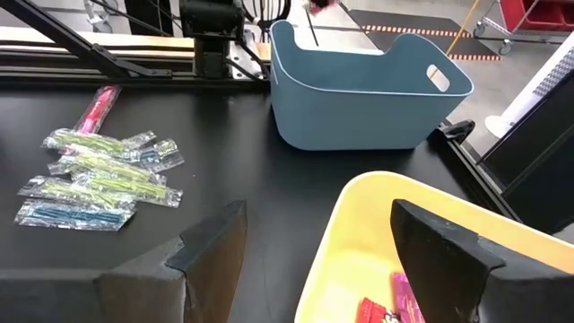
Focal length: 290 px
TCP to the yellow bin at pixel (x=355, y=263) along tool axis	16.1 centimeters
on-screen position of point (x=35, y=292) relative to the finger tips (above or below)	below
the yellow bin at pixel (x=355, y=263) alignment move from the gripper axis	5.8 centimeters to the right / 15.6 centimeters down
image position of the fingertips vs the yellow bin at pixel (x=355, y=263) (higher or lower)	higher
